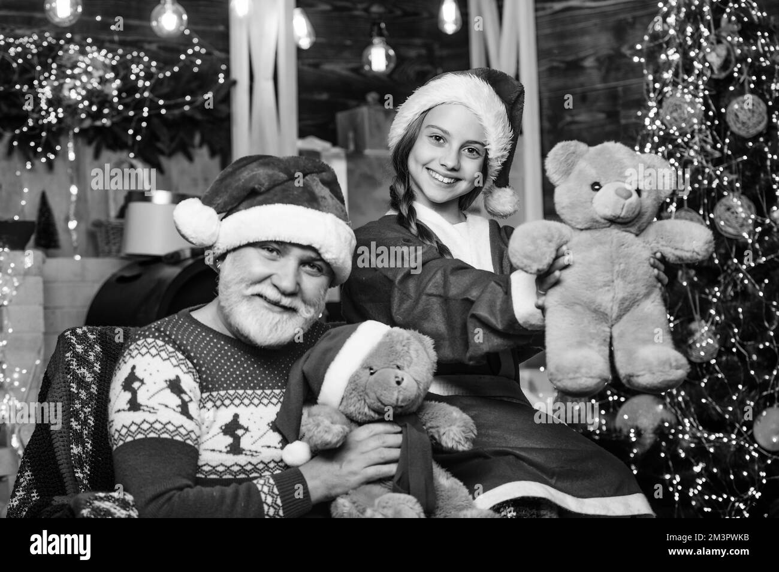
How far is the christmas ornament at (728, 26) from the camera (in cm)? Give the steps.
Endpoints: (719, 27), (740, 27)
Real size ≈ 7.6 cm
Size in pixels = 740 − 719 = 21 px
Focal length ≈ 970 px
Distance = focal length × real size / size in pixels = 970 × 7.6 / 21 = 351.0 cm
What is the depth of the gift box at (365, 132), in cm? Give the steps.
Endpoints: (335, 117), (394, 117)
Real size ≈ 29.1 cm
Size in pixels = 394 − 335 = 59 px
Distance = focal length × real size / size in pixels = 970 × 29.1 / 59 = 478.4 cm
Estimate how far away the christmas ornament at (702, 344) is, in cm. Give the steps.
Endpoints: (701, 319), (701, 363)
Real size ≈ 14.8 cm
Size in pixels = 363 − 319 = 44 px
Distance = focal length × real size / size in pixels = 970 × 14.8 / 44 = 326.3 cm
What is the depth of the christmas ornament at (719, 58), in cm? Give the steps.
Endpoints: (719, 38), (719, 78)
Real size ≈ 14.1 cm
Size in pixels = 78 − 38 = 40 px
Distance = focal length × real size / size in pixels = 970 × 14.1 / 40 = 341.9 cm
